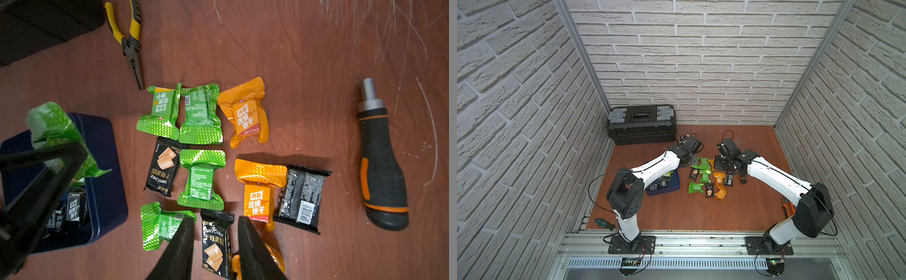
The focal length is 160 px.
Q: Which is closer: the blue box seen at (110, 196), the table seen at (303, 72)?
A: the table
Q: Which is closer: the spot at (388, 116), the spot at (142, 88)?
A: the spot at (388, 116)
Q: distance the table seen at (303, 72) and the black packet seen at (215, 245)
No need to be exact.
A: approximately 249 mm
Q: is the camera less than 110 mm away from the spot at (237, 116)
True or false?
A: false
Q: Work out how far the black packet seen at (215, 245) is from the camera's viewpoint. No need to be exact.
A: approximately 215 mm
